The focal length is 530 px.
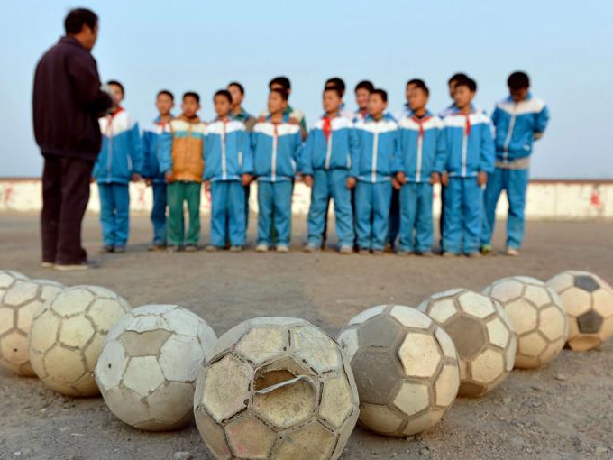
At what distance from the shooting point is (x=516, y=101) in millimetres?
7654

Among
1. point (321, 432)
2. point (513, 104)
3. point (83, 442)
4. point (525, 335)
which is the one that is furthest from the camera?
point (513, 104)

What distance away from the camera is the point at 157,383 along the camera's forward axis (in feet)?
6.98

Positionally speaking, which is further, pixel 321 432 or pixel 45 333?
pixel 45 333

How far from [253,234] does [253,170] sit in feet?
15.3

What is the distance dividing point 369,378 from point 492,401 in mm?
813

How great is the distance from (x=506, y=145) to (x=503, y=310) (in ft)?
17.7

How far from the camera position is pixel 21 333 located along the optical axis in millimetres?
2802

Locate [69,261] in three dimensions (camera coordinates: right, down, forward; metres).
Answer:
(-2.56, 0.34, 5.69)

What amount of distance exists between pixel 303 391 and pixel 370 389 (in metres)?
0.51

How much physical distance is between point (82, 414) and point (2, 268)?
4474mm

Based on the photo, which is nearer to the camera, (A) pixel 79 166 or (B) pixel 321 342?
(B) pixel 321 342

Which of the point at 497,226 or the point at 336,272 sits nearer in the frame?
the point at 336,272

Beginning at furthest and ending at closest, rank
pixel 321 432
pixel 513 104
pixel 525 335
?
pixel 513 104 → pixel 525 335 → pixel 321 432

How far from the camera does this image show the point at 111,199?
755 centimetres

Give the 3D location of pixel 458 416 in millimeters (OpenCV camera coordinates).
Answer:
(683, 838, 2420)

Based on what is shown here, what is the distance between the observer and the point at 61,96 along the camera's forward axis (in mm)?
5265

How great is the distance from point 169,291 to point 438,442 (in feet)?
10.2

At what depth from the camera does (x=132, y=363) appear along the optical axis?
216 centimetres

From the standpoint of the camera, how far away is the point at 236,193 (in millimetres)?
7709

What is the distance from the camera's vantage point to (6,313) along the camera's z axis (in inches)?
113

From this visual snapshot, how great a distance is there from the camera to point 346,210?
298 inches

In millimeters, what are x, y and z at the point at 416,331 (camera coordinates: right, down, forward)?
(467, 430, 2275)
